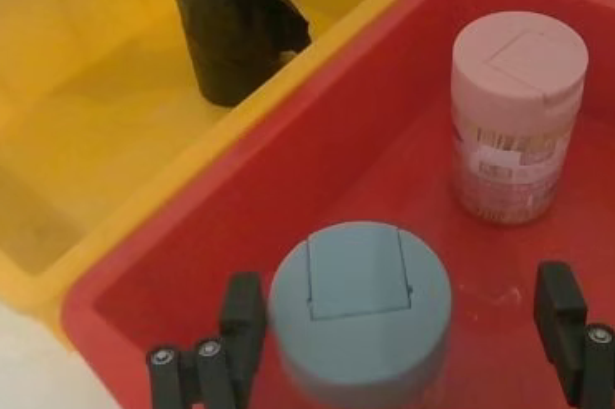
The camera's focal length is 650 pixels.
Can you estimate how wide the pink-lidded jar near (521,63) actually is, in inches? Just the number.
1.8

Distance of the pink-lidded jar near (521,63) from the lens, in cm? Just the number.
23.7

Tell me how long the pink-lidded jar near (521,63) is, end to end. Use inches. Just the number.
3.5

